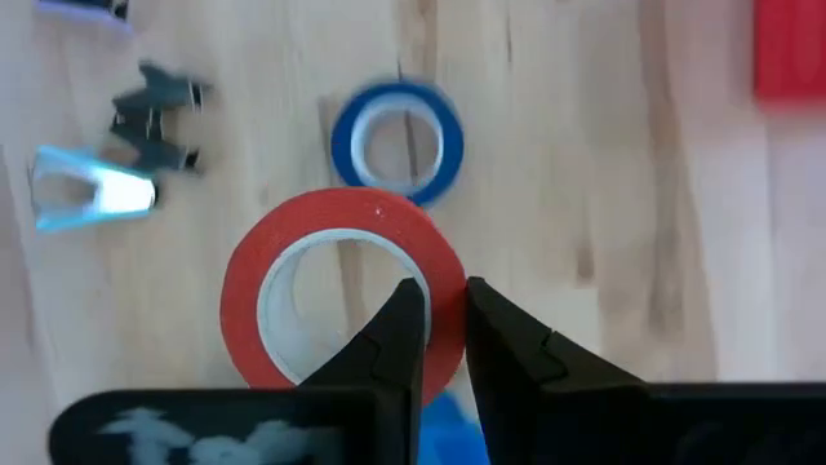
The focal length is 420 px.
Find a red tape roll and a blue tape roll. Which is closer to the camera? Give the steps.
Red tape roll: pixel (342, 208), depth ≈ 10.8 cm
Blue tape roll: pixel (403, 96), depth ≈ 21.0 cm
Comparison: 10.8 < 21.0
Closer: red tape roll
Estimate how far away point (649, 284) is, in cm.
21.6
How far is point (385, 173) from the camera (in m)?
0.218
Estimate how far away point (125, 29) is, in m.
0.217
